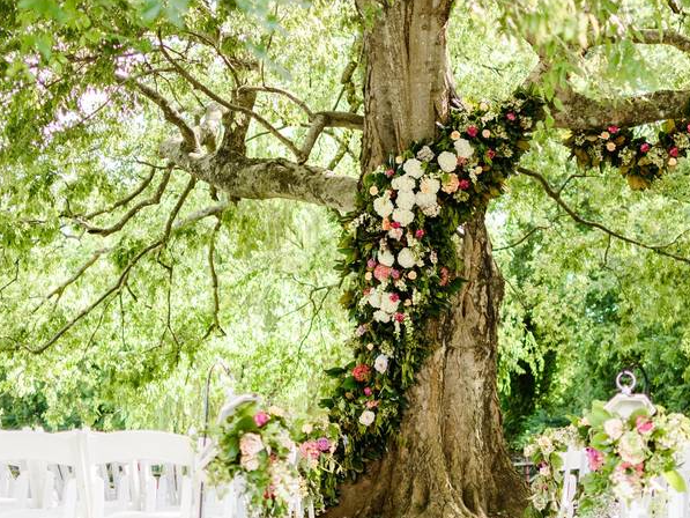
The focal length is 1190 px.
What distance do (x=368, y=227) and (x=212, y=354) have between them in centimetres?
949

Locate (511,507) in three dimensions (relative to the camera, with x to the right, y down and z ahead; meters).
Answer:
(1.34, 1.99, 9.59)

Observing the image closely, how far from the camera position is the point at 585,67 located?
5806 millimetres

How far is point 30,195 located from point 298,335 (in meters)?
7.93

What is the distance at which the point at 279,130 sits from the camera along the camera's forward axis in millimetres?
13705

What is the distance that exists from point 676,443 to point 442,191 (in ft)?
14.9

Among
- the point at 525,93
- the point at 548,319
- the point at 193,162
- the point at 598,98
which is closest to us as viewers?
the point at 598,98

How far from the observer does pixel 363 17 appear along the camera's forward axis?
865 cm

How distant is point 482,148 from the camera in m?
9.15

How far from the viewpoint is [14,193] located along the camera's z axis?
10602 mm

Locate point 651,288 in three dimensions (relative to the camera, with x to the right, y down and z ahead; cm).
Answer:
(345, 33, 1331)

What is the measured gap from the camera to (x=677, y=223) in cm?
1436

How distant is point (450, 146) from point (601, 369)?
49.4 feet

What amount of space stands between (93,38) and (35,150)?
1931mm

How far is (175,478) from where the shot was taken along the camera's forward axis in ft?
21.7

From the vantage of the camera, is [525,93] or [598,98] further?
[525,93]

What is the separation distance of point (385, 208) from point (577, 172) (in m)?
4.76

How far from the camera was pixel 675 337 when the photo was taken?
2033 centimetres

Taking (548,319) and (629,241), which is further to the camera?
(548,319)

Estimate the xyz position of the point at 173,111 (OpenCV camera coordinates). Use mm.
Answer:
(-1629, -1406, 11447)

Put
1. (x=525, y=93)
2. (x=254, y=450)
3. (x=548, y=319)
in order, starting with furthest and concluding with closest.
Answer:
1. (x=548, y=319)
2. (x=525, y=93)
3. (x=254, y=450)

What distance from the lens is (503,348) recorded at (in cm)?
1885

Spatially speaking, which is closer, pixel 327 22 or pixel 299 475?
pixel 299 475
